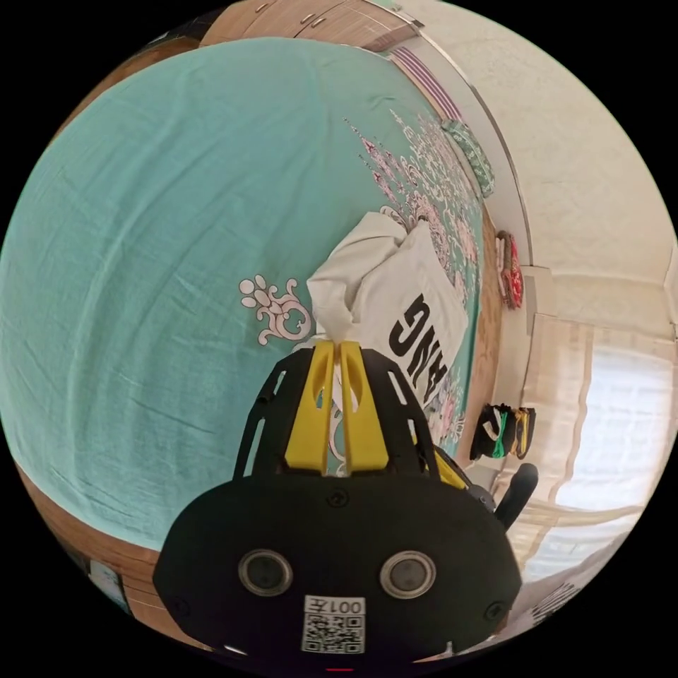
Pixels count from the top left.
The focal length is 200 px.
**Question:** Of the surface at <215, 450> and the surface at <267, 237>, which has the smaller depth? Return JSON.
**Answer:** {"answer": "surface at <215, 450>"}

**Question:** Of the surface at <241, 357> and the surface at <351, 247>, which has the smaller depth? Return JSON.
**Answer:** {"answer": "surface at <241, 357>"}

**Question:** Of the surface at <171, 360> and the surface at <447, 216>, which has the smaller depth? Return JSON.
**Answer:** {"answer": "surface at <171, 360>"}

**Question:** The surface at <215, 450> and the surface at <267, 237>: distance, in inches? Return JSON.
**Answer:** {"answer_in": 7.0}

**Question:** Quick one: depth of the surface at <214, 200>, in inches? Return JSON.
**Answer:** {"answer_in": 4.5}

